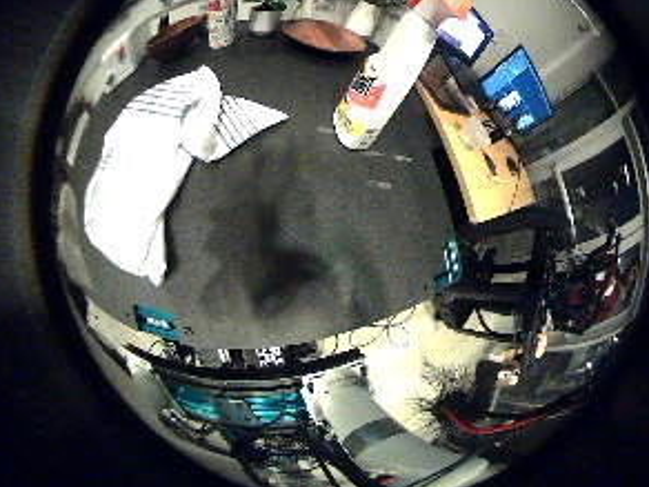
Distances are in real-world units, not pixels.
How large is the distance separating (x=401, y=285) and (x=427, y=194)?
0.617 feet

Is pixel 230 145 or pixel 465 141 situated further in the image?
pixel 465 141

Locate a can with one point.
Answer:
(221, 16)

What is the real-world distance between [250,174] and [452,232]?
39.2 cm

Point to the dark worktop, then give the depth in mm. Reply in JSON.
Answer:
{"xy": [312, 221], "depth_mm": 230}

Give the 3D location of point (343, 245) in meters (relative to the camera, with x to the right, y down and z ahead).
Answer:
(0.026, 0.004, 0.237)

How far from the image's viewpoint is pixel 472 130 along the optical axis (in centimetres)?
30.6

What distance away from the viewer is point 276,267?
21.5 centimetres

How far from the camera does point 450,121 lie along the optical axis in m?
0.367

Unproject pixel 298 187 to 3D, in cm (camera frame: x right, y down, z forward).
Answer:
(-3.8, -7.7, 23.0)

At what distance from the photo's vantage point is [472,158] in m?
0.368

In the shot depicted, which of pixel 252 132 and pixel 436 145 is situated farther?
pixel 436 145

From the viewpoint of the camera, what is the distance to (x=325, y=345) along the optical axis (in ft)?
3.326

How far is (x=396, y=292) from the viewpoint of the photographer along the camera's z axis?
248 mm

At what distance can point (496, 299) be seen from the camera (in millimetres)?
542

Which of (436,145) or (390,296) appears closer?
(390,296)

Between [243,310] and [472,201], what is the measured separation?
552mm

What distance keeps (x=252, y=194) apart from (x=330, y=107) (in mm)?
221

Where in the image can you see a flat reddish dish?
[323, 34]

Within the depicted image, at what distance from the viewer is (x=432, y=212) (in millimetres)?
282
